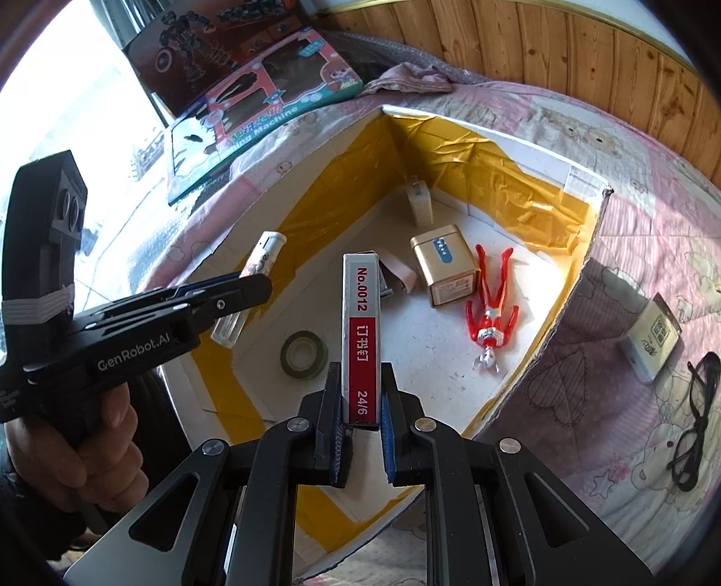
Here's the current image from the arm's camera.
Input: what depth is point <514, 174> at
Output: The camera is 0.188 m from point <514, 174>.
Input: what depth is point <384, 281> at
Output: The camera is 0.257 m from point <384, 281>.
Input: what depth is point <306, 336> at
Output: The camera is 0.272 m from point <306, 336>.
Input: what depth is point <423, 479> at
Output: The camera is 0.065 m from point <423, 479>.
Input: what depth is point <454, 123> at
Output: The camera is 0.190 m from point <454, 123>.
Input: what depth is point <566, 240> at
Output: The camera is 0.189 m from point <566, 240>.
Input: In this picture, how far from the camera is point <549, 305>?
Output: 0.210 m from the camera.
Input: Estimate the true distance between point <454, 123> and point <306, 336>.
Output: My estimate is 0.241 m.
